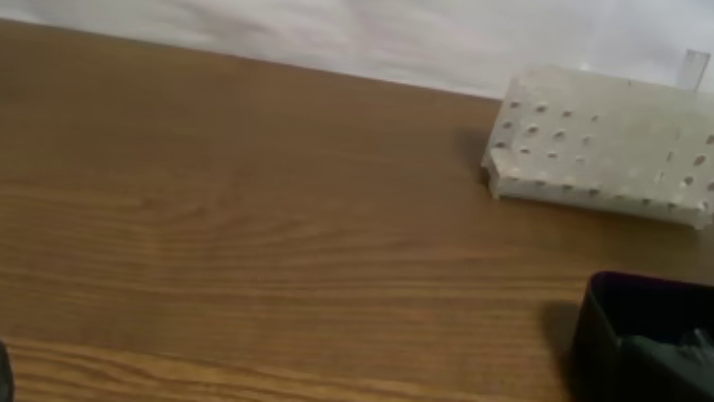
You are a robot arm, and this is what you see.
Input: What depth does the camera see the spot at x=16, y=78 at? Roughly is fine.
Output: around 19 inches
Input: Depth to the spot at x=175, y=313, please. Roughly is fine.
Output: around 13 inches
Input: Could you figure out which of the spot at x=663, y=27 and the spot at x=303, y=332 is farther away?
Output: the spot at x=663, y=27
